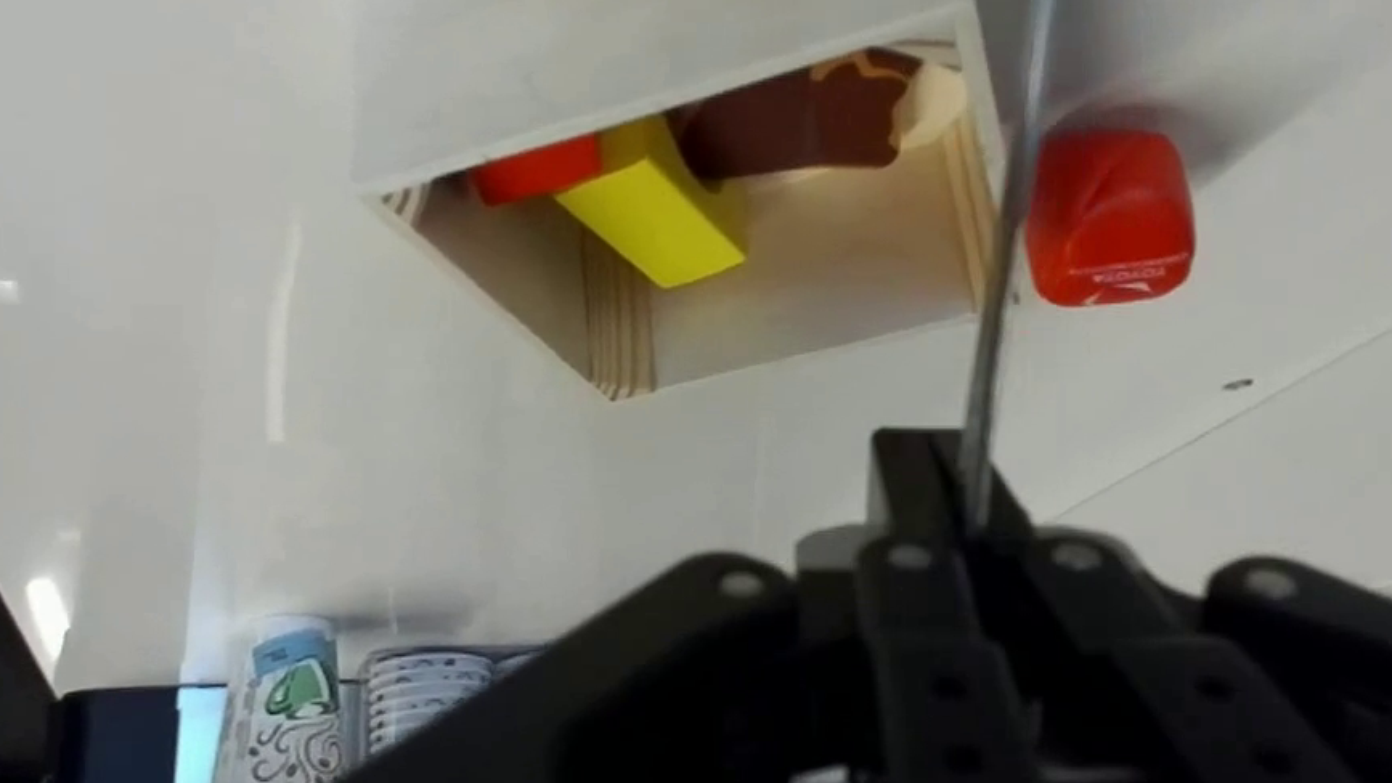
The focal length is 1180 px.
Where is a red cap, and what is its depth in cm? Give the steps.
Pixel: (1115, 222)
Endpoints: (1110, 130), (1110, 304)
Apparent size = 304 - 130 = 174 px
Physical size ~ 5.1 cm
Distance from the camera = focal length * physical size / apparent size = 1180 * 5.1 / 174 = 34.6 cm
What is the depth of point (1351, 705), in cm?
10.9
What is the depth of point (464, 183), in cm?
28.9
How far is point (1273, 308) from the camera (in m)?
0.49
